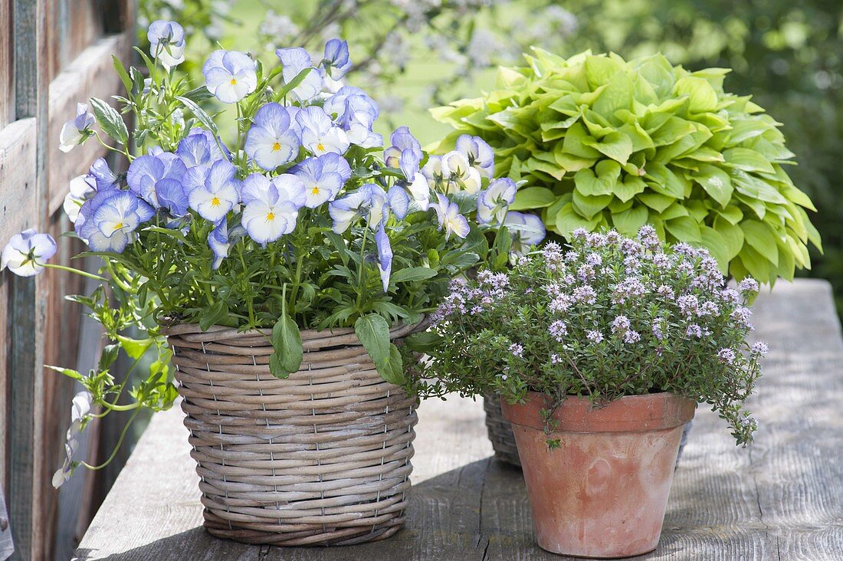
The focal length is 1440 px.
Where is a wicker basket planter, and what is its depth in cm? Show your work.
Position in the image: (295, 437)
Endpoints: (167, 335), (403, 510)
Span in pixels = √((403 − 167)² + (510 − 335)²) = 294 px
True span ≈ 25.4 cm
Depth = focal length × true span / span in pixels = 1440 × 25.4 / 294 = 124.4 cm
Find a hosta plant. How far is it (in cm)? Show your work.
Position in the image: (645, 158)
Endpoints: (439, 107), (817, 235)
Span in pixels = √((817 − 439)² + (235 − 107)²) = 399 px
True span ≈ 39.5 cm
Depth = focal length × true span / span in pixels = 1440 × 39.5 / 399 = 142.6 cm
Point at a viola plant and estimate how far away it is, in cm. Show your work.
Position in the image: (260, 219)
Endpoints: (2, 253), (513, 185)
Span in pixels = √((513 − 2)² + (253 − 185)²) = 516 px
True span ≈ 42.7 cm
Depth = focal length × true span / span in pixels = 1440 × 42.7 / 516 = 119.2 cm
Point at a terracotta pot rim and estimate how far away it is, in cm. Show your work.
Position in the image: (605, 415)
Endpoints: (504, 415), (693, 411)
Span in pixels = √((693 − 504)² + (415 − 411)²) = 189 px
True span ≈ 15.8 cm
Depth = focal length × true span / span in pixels = 1440 × 15.8 / 189 = 120.4 cm
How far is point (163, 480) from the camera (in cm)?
147.0
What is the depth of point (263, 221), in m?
1.124
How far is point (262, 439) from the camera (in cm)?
123.6
